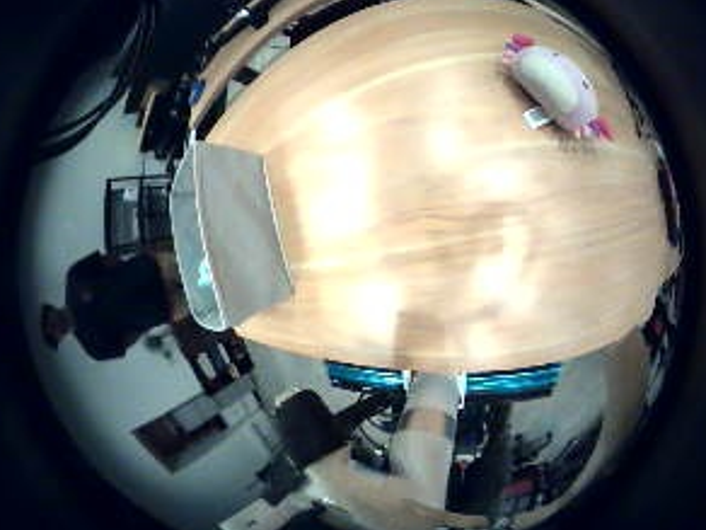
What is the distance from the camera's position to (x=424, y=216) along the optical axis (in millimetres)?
232

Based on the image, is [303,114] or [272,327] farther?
[272,327]

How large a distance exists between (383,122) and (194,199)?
0.493m

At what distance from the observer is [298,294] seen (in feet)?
1.204

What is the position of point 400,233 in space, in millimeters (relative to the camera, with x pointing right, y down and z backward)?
(67, -44, -252)

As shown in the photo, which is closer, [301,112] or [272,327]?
[301,112]

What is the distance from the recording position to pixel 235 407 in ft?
6.530

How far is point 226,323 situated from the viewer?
232mm

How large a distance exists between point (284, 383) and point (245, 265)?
7.535 ft

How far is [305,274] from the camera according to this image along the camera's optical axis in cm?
34.7

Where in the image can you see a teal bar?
[508,381]

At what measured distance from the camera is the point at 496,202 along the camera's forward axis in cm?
18.5

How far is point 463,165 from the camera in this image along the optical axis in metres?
0.194

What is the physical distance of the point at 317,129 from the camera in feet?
0.890

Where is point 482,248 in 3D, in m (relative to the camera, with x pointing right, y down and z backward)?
(0.168, -0.021, -0.205)

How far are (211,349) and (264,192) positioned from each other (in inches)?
95.58

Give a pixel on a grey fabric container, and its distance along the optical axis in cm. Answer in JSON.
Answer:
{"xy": [230, 231], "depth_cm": 25.9}

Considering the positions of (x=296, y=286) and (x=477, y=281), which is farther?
(x=296, y=286)

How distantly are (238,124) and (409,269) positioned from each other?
582mm
